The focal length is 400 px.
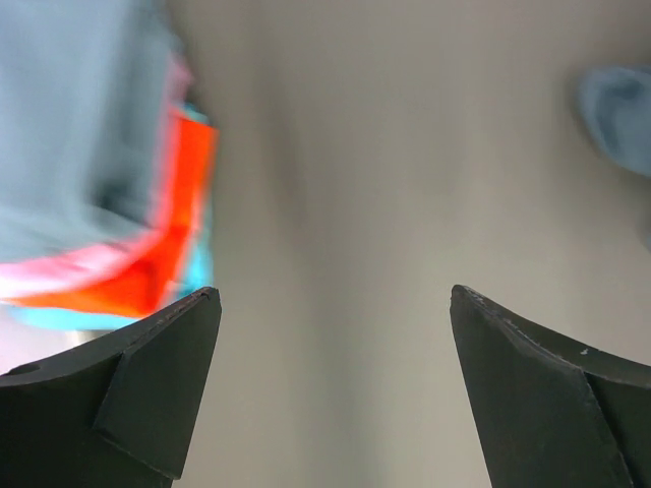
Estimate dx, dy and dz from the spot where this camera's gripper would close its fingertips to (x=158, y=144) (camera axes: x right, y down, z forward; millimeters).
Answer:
(-112, -83, 105)

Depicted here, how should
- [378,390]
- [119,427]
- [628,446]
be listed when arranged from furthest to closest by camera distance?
[378,390] > [119,427] > [628,446]

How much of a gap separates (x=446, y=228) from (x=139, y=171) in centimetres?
22.5

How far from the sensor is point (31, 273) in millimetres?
260

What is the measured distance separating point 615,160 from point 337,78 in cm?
21.6

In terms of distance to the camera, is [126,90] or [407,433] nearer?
[126,90]

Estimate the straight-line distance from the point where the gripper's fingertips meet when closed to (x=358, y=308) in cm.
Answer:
19.8

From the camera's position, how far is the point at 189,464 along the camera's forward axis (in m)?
0.404

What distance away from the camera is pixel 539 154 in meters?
0.298

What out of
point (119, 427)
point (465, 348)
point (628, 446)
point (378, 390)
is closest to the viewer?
point (628, 446)

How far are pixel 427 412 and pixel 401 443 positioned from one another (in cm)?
4.0

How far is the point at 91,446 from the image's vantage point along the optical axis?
0.239ft

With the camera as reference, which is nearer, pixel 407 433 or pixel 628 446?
pixel 628 446

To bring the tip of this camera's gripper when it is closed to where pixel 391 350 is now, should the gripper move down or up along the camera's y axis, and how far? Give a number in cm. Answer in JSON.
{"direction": "down", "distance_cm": 7.2}

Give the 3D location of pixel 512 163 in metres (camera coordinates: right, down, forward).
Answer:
(0.139, -0.062, 0.302)

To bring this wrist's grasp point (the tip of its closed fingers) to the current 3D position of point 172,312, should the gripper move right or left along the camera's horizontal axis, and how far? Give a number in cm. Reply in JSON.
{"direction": "left", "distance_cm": 4.7}

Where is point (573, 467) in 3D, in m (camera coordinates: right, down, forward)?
(0.045, 0.041, 0.073)

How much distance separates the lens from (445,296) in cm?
32.8

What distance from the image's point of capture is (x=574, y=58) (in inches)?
11.17

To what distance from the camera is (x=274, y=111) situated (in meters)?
0.328

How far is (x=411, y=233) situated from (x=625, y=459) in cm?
26.7

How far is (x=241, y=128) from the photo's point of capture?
0.336 metres

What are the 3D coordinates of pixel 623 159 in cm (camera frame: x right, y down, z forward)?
(20.9, -6.1, 28.0)

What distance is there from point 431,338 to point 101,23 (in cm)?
32.6

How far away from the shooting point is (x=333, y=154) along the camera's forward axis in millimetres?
325

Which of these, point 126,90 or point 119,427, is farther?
point 126,90

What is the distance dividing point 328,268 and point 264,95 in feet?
0.507
